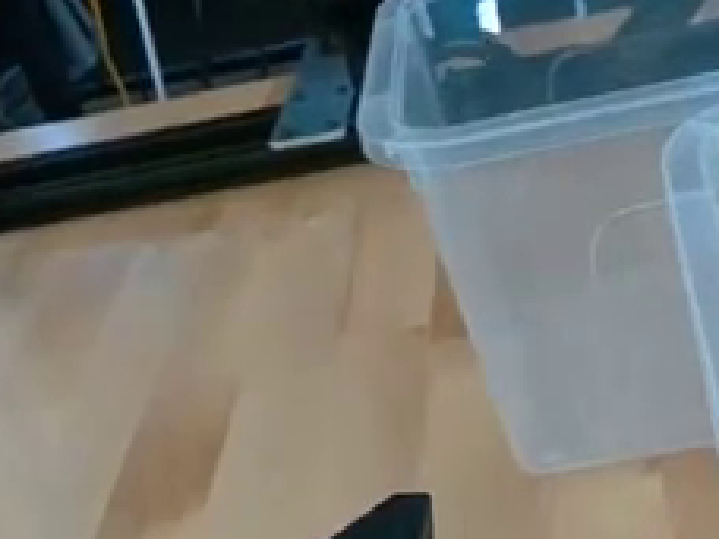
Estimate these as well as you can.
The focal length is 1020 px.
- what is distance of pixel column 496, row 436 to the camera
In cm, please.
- 41.7 cm
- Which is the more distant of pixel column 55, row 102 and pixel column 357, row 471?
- pixel column 55, row 102
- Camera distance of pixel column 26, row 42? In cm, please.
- 245.5 cm
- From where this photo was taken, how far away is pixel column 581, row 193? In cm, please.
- 33.1 cm
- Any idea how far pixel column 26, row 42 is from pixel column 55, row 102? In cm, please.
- 13.9 cm
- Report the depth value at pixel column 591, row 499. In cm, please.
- 37.3 cm
